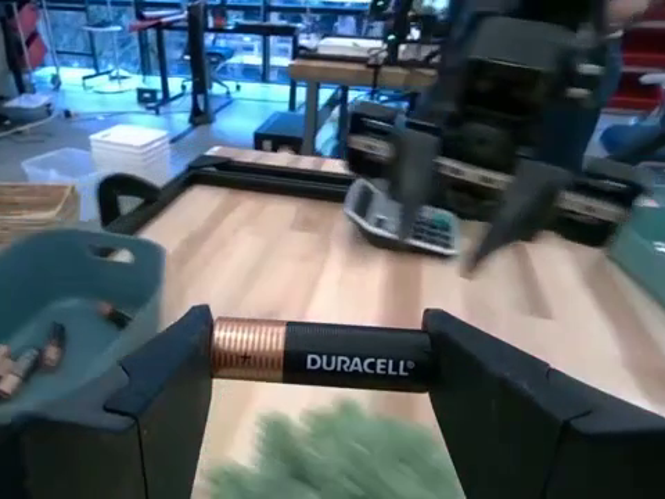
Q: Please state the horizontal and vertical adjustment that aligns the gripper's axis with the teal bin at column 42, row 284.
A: 23.8 cm left, then 11.7 cm down
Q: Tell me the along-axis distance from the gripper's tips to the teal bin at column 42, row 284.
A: Approximately 29.0 cm
